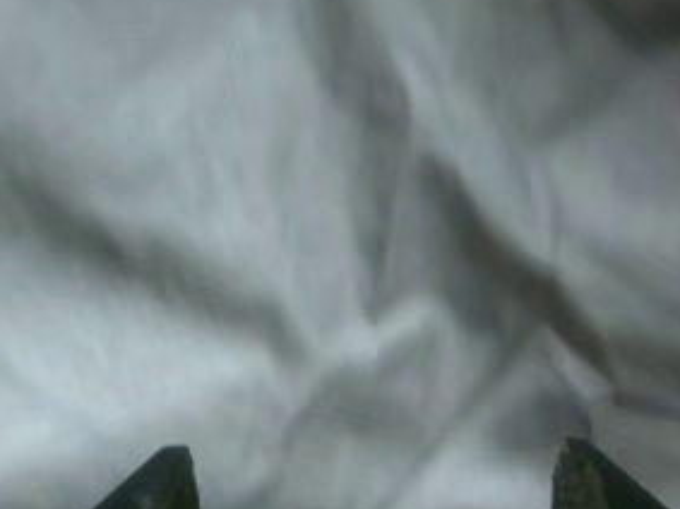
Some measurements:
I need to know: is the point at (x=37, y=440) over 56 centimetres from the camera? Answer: nope
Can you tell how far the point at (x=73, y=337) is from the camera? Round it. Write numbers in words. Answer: twenty-two centimetres
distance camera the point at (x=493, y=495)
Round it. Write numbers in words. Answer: twenty-two centimetres
